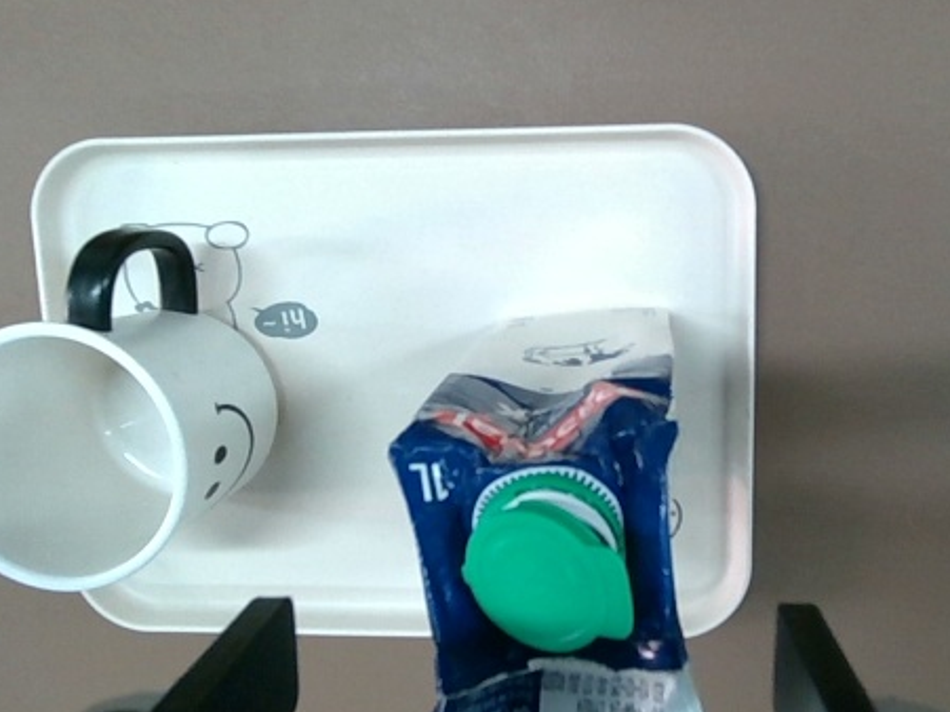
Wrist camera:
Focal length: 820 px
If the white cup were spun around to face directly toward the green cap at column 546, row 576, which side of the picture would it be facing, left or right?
right

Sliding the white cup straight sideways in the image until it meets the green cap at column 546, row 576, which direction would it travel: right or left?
right

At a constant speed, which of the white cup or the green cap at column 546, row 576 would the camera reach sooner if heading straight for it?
the green cap

